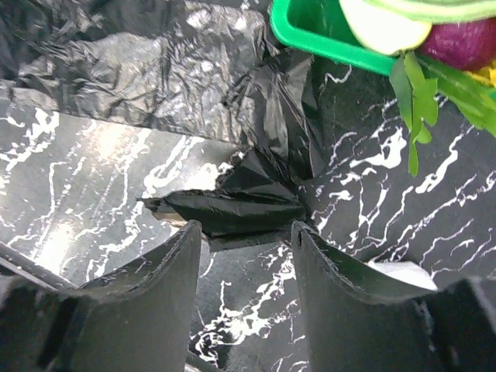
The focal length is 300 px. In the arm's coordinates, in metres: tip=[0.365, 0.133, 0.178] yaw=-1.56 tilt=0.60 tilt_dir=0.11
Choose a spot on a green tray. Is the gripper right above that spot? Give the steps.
Green tray: at (321, 17)
Spot straight below the gripper: (259, 165)
Offset right in the picture ≈ 0.053 m
Offset up in the picture ≈ 0.131 m
Picture right, in the arm's axes = (cos(yaw), sin(yaw)) = (cos(-1.56), sin(-1.56)) = (0.011, -1.000)
Picture up, in the arm's axes = (-sin(yaw), cos(yaw)) = (1.000, 0.011)
Move = offset right × picture right + offset up × picture up = 0.053 × (0.011, -1.000) + 0.131 × (1.000, 0.011) = (0.132, -0.052) m
Goal = tip + move = (0.365, 0.133) + (0.132, -0.052) = (0.497, 0.081) m
Distance to move = √(0.132² + (-0.052)²) = 0.142 m
Lined up (within 0.02 m)? 0.142 ≥ 0.02, so no
